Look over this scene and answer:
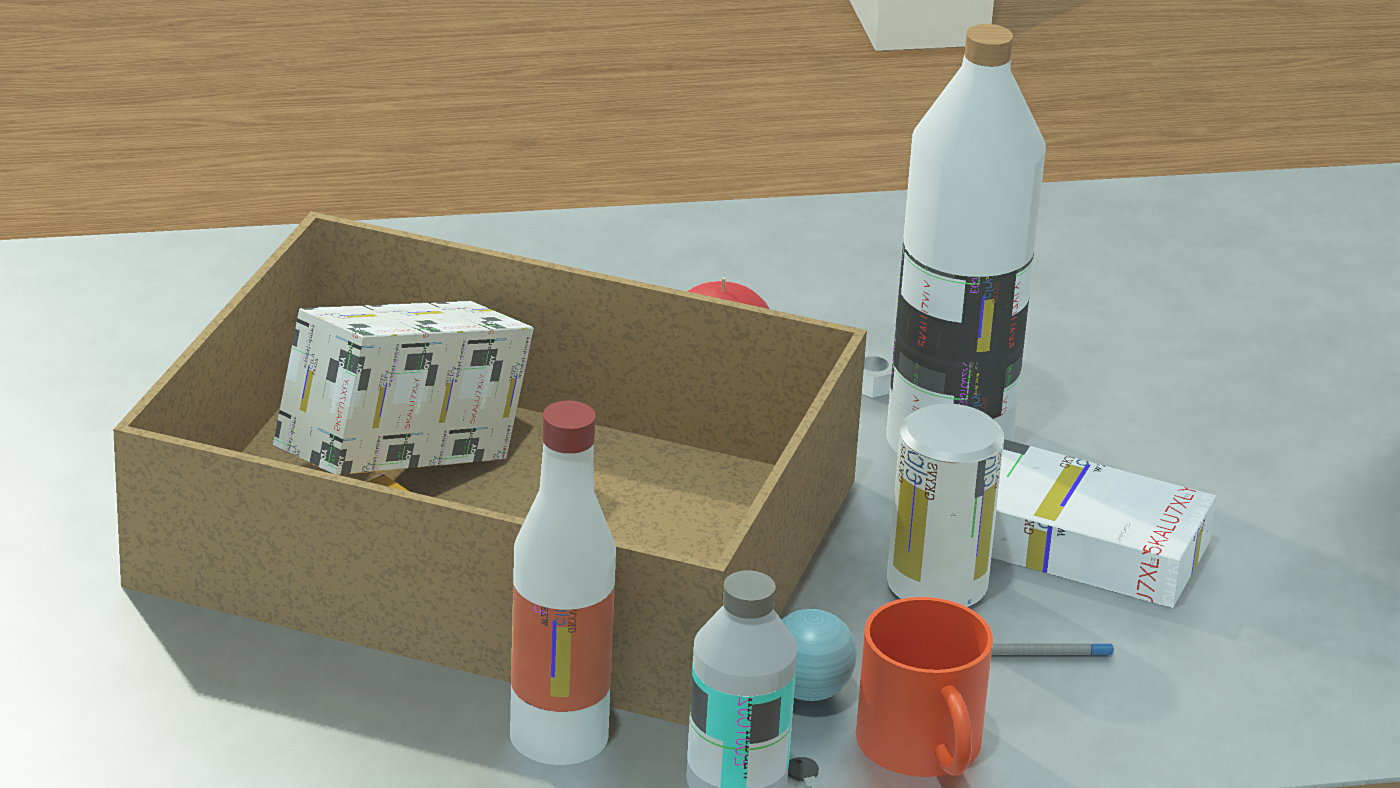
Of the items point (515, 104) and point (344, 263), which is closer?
point (344, 263)

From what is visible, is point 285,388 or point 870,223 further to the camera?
point 870,223

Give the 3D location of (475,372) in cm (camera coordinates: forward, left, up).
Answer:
(236.6, 14.8, 1.4)

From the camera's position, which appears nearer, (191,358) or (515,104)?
(191,358)

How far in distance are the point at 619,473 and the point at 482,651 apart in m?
0.243

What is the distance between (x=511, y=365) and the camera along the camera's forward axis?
2.391 meters

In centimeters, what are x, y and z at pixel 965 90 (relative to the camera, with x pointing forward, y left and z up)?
(232.1, -17.2, 19.7)

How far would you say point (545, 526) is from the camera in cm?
207.6

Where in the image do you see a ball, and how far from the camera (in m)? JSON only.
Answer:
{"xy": [821, 653], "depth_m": 2.184}

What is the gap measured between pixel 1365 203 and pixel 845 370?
0.646m

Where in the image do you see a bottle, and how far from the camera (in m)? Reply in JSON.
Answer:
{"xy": [563, 602], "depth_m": 2.089}

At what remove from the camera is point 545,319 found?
2439 millimetres

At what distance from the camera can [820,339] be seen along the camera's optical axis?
93.46 inches

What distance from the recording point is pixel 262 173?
4627mm

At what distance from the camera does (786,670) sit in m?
2.084

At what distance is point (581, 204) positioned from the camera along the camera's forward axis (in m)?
4.596

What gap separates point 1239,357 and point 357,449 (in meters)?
0.678

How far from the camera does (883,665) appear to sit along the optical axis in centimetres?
213.1

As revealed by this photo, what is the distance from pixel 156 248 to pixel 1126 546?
0.785 m
